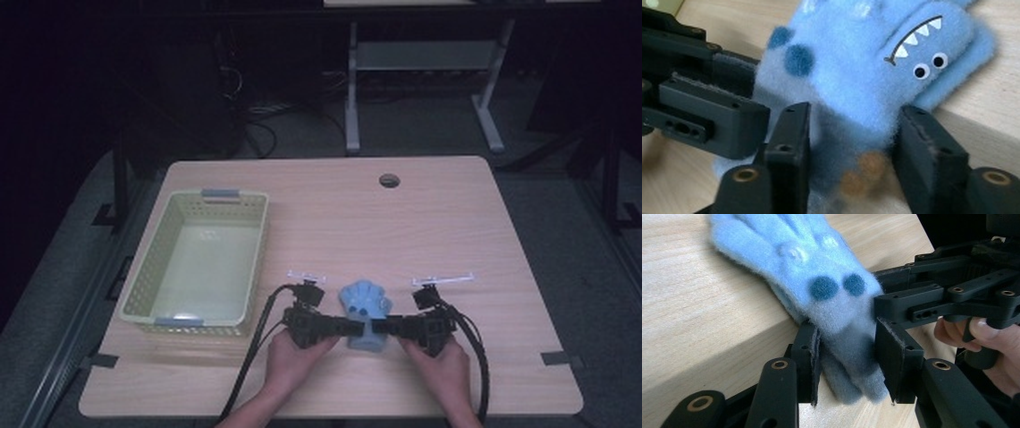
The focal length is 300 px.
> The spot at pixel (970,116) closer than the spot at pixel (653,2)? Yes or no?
yes
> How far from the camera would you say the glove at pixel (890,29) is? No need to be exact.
109 mm
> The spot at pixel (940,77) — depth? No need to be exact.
104 mm
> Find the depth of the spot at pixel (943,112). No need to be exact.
107 mm
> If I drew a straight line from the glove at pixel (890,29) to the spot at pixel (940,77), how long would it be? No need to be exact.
25 mm
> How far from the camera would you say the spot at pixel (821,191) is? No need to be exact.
108 mm
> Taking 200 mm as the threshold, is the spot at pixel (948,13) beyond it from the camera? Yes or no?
no
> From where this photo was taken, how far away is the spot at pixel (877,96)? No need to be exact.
104 mm
